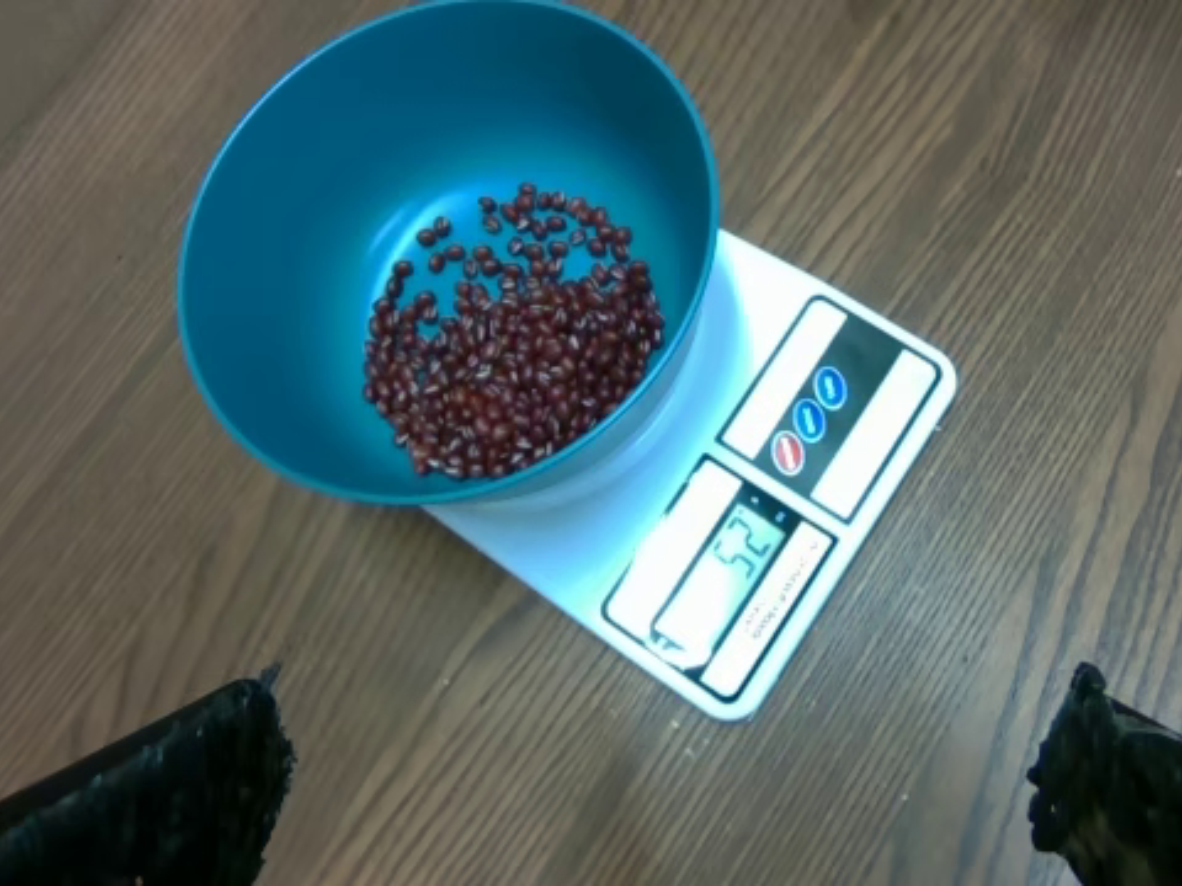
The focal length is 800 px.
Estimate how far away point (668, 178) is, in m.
0.26
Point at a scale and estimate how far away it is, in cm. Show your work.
Location: (688, 545)
Edges: (582, 623), (822, 283)
Size in the image = sqrt((822 - 582)^2 + (623 - 283)^2) = 416 px
Real size ≈ 15.0 cm
Depth = focal length * real size / size in the image = 800 * 15.0 / 416 = 28.8 cm
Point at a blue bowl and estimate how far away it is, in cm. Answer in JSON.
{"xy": [474, 97], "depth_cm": 28.5}
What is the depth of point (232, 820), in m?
0.09
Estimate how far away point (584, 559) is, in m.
0.28
